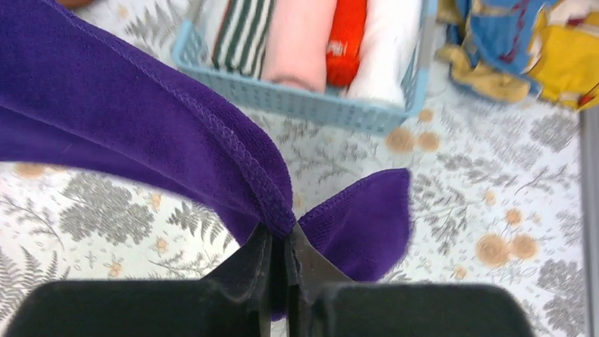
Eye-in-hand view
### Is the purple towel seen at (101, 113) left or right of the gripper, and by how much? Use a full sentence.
The arm's lateral step to align the jaws with the purple towel seen at (101, 113) is 79 mm to the left.

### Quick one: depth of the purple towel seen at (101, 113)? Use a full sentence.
From the look of it, the purple towel seen at (101, 113) is 144 mm from the camera.

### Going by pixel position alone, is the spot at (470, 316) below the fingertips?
Yes.

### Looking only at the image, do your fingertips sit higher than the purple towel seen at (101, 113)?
No.

